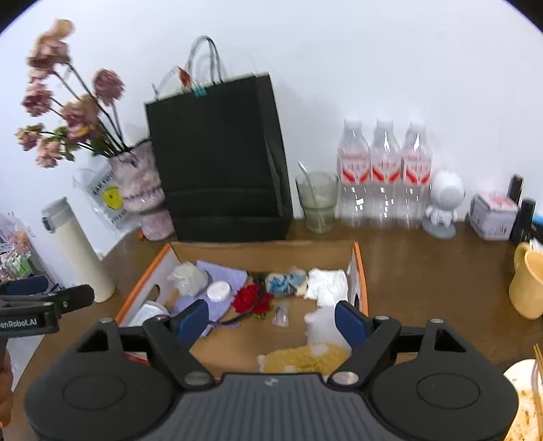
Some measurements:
(1) Please report the distance between the lens and pixel (104, 194).
(a) 34.0 centimeters (b) 57.4 centimeters
Solution: (b) 57.4 centimeters
(2) Camera-to-pixel (275, 163) range?
(a) 7.7 centimeters (b) 43.3 centimeters (c) 24.4 centimeters (d) 13.7 centimeters
Solution: (b) 43.3 centimeters
(3) If you measured straight from pixel (283, 265) to pixel (287, 168) with a ruler, what would you get?
(a) 22.3 centimeters (b) 34.9 centimeters (c) 14.2 centimeters (d) 9.1 centimeters
Solution: (a) 22.3 centimeters
(4) Estimate, in the real 3D scene, the distance from pixel (332, 343) to pixel (275, 163).
(a) 31.5 centimeters (b) 54.3 centimeters (c) 93.6 centimeters
Solution: (a) 31.5 centimeters
(5) How far apart are pixel (104, 194) and pixel (99, 71) in real space, point to point?
(a) 36.5 centimeters (b) 210.9 centimeters (c) 117.5 centimeters (d) 65.5 centimeters
Solution: (a) 36.5 centimeters
(6) How far away does pixel (283, 265) sit from the point where this was shot?
(a) 4.1 centimeters (b) 8.9 centimeters (c) 19.2 centimeters (d) 41.5 centimeters
Solution: (d) 41.5 centimeters
(7) Need the closer of pixel (332, 343) and pixel (273, 161) to the camera.
(a) pixel (273, 161) (b) pixel (332, 343)
Solution: (b) pixel (332, 343)
